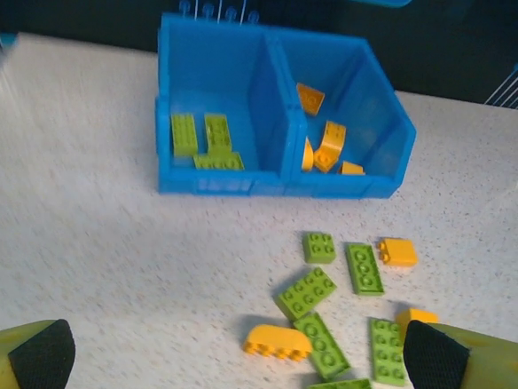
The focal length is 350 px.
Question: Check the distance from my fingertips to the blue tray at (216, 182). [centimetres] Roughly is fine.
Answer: 32 cm

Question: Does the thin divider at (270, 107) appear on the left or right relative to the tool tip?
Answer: right

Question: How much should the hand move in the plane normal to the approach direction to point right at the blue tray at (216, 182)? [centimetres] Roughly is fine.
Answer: left: 3 cm, then down: 8 cm

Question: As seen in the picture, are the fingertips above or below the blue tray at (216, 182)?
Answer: below

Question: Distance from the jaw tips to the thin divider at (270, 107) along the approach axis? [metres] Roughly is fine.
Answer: 0.39 m

